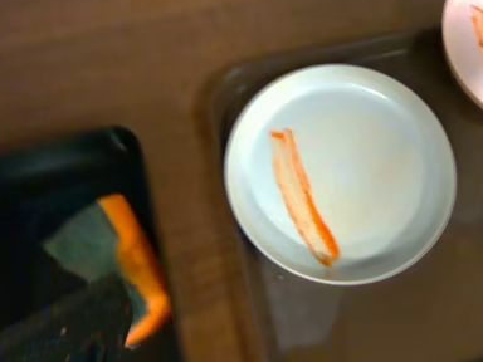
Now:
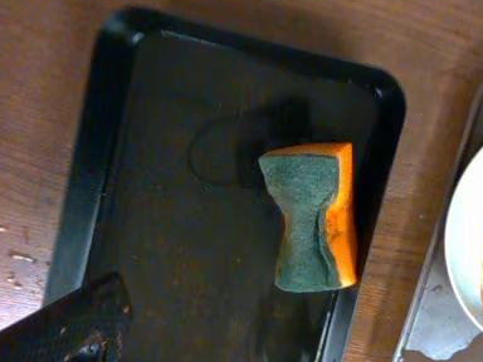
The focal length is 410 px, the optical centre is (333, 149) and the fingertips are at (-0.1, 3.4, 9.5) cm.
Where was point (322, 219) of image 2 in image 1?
[116, 261]
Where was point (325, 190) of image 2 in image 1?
[106, 236]
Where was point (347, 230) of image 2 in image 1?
[148, 261]
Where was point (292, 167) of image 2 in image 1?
[71, 234]
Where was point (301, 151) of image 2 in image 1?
[72, 218]
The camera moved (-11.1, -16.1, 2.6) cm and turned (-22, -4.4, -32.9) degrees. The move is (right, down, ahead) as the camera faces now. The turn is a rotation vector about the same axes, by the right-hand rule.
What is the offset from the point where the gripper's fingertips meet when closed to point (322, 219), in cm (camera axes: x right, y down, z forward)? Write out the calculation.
Match in image 1: (116, 261)
Lens distortion: small
With the camera's turn undone = (116, 261) rotated by (22, 4.4, 32.9) degrees = (167, -17)
Shift in y = -17 - 219 = -236 px
Pixels from centre = -17 - 149 = -166 px
Depth = (focal length × move down - pixels from centre × move ahead) / shift = (410 × (-16.1) - (-166) × 2.6) / (-236) = (-6601 - (-431.6)) / (-236) = -6169.4 / (-236) = 26.1 cm
Right of the camera = (x - centre x) × depth / focal length = (322 - 333) × 26.1 / 410 = -0.7 cm
Down from the camera = (y - centre y) × depth / focal length = (219 - 149) × 26.1 / 410 = 4.5 cm
Offset = (right, down, depth) - fingertips = (-0.7, 4.5, 26.1) - (-0.1, 3.4, 9.5) = (-0.6, 1.1, 16.6) cm
Would closing now pinch that exact spot? no
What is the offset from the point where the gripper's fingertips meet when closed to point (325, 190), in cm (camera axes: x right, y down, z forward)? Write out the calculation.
Match in image 1: (106, 236)
Lens distortion: small
With the camera's turn undone = (106, 236) rotated by (22, 4.4, 32.9) degrees = (168, -46)
Shift in y = -46 - 190 = -236 px
Pixels from centre = -46 - 149 = -195 px
Depth = (focal length × move down - pixels from centre × move ahead) / shift = (410 × (-16.1) - (-195) × 2.6) / (-236) = (-6601 - (-507)) / (-236) = -6094 / (-236) = 25.8 cm
Right of the camera = (x - centre x) × depth / focal length = (325 - 333) × 25.8 / 410 = -0.5 cm
Down from the camera = (y - centre y) × depth / focal length = (190 - 149) × 25.8 / 410 = 2.6 cm
Offset = (right, down, depth) - fingertips = (-0.5, 2.6, 25.8) - (-0.1, 3.4, 9.5) = (-0.4, -0.8, 16.3) cm
Would closing now pinch that exact spot? no
